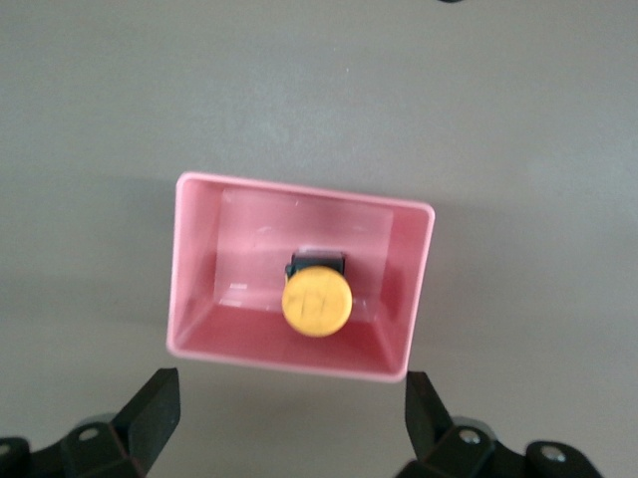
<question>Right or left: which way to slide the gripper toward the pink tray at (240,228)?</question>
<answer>left</answer>
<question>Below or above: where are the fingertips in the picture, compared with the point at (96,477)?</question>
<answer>above</answer>
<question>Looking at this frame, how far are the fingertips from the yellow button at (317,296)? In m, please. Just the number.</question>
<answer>0.056</answer>
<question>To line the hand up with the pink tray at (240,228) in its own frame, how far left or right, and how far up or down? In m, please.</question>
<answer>0.047 to the left / 0.054 up</answer>
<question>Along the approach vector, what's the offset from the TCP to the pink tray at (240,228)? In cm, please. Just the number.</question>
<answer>12.7</answer>
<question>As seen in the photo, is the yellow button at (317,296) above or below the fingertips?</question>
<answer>above</answer>
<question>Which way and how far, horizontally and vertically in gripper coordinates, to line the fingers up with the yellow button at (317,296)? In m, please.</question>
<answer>0.009 to the right / 0.024 up</answer>
